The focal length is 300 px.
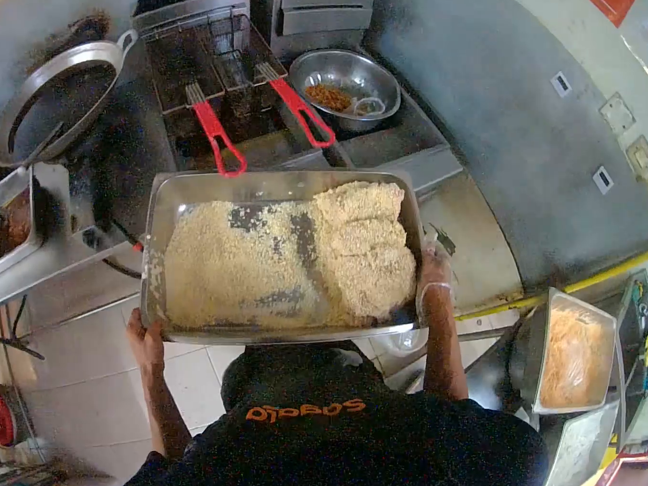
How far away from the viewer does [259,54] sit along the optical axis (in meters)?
0.777

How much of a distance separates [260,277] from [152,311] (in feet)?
0.730

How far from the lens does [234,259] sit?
22.43 inches

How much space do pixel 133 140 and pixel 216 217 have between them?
39.1 centimetres

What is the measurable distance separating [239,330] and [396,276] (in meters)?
0.303

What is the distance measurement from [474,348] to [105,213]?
8.820 ft

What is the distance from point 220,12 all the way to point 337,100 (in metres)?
0.517

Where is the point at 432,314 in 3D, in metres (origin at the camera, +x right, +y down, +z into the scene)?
(0.188, 0.123, 0.471)

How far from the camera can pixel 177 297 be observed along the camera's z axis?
20.14 inches

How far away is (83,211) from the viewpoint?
2.023 feet

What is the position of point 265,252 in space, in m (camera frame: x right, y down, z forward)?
(-0.118, 0.019, 0.594)

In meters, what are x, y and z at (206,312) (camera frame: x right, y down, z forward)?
(-0.223, 0.137, 0.525)

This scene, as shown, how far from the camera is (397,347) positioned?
3.947 ft

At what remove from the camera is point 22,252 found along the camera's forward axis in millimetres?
523

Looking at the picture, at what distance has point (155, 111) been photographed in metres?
0.673

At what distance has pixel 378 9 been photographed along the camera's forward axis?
824 mm

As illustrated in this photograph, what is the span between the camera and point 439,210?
1199 millimetres
